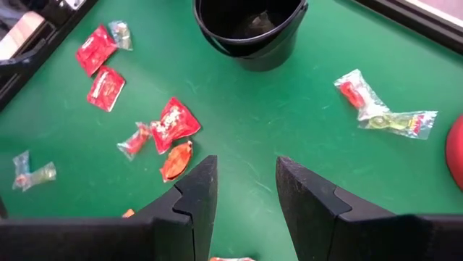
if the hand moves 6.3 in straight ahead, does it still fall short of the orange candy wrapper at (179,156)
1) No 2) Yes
2)

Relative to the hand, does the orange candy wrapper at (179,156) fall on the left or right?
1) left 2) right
1)

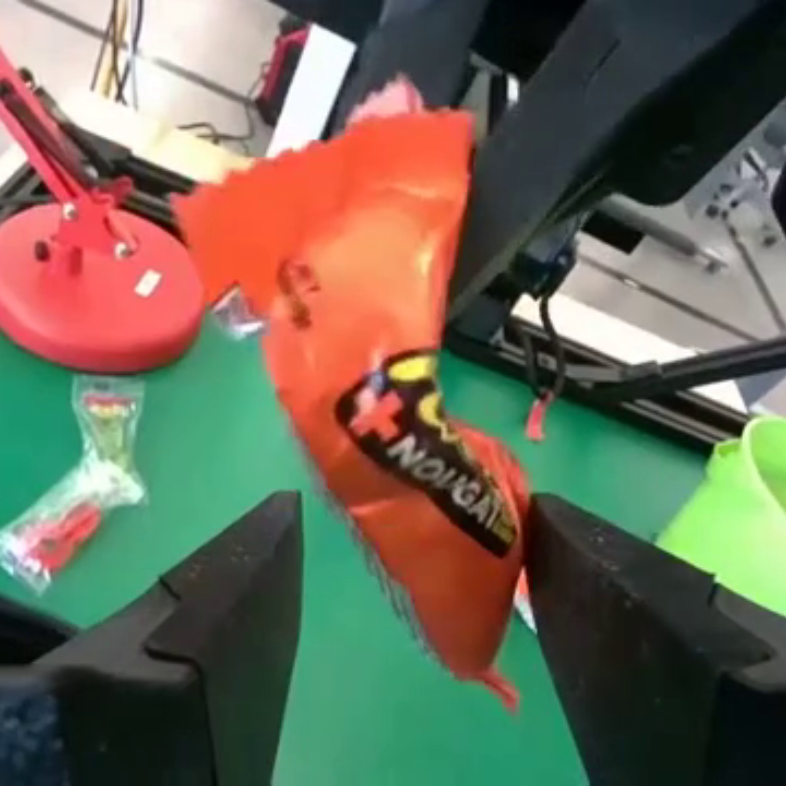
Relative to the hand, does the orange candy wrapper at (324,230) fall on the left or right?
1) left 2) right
1)

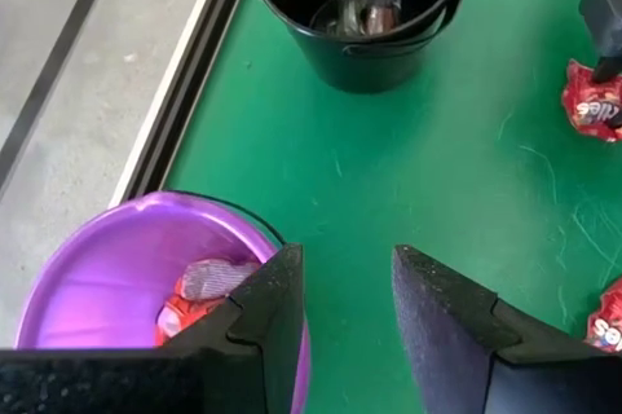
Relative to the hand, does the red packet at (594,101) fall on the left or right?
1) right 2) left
1)

